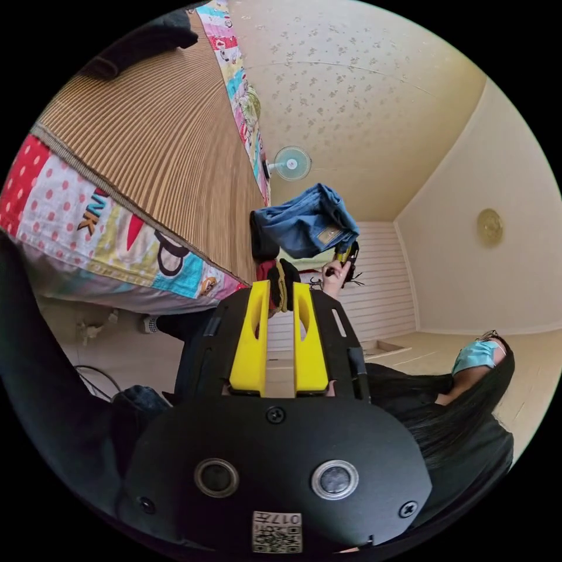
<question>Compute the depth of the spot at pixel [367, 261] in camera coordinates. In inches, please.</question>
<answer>The spot at pixel [367, 261] sits about 108.1 inches away.</answer>
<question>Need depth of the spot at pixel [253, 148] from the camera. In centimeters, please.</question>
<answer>100.1 centimeters from the camera.</answer>
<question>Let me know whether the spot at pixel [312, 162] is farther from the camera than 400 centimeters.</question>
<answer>no</answer>
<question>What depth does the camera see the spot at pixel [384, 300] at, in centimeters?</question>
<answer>It's about 260.4 centimeters away.</answer>
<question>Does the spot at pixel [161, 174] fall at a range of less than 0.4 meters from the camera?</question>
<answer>yes</answer>
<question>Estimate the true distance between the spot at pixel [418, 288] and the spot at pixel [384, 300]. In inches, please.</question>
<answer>Roughly 31.4 inches.</answer>
